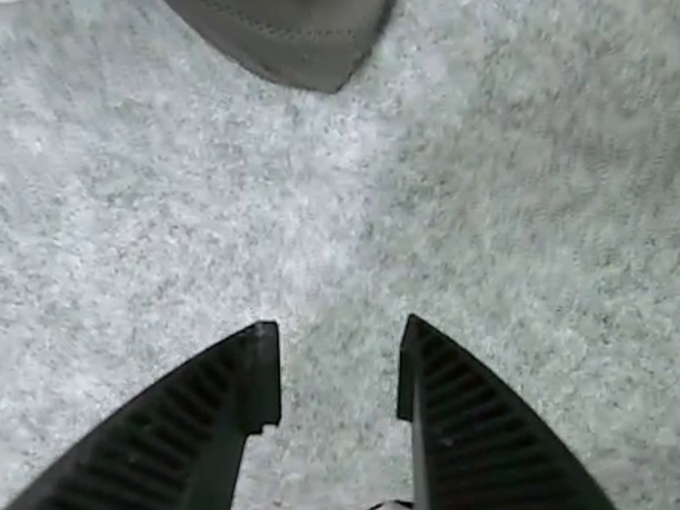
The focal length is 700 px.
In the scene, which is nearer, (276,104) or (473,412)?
(473,412)

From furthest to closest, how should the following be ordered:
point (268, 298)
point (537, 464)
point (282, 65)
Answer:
point (268, 298)
point (282, 65)
point (537, 464)

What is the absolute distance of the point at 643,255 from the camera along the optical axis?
182 millimetres

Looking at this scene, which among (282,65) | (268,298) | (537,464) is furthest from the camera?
(268,298)

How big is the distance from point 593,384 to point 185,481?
5.60 inches

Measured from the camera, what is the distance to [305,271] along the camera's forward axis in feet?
0.59

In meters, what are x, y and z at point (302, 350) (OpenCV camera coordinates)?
(-0.010, 0.025, 0.189)

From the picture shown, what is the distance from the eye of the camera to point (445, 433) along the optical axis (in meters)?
0.10

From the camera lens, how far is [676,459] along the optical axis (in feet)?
0.70

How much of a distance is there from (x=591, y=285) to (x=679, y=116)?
0.154 feet

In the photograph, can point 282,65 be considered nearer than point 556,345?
Yes

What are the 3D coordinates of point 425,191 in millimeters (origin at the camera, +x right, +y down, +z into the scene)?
(21, -15, 172)

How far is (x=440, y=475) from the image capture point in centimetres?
9.0

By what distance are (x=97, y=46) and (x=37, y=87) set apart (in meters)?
0.02

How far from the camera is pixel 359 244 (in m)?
0.18

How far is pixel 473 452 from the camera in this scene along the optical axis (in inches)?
3.72

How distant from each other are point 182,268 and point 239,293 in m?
0.02

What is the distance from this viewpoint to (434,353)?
0.395ft

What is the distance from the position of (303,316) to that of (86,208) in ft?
0.20

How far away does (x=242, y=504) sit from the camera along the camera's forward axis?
0.704ft

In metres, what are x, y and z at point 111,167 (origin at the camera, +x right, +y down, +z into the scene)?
(-0.055, -0.021, 0.167)

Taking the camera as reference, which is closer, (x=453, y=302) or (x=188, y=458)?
(x=188, y=458)

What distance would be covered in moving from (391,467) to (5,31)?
0.15 metres
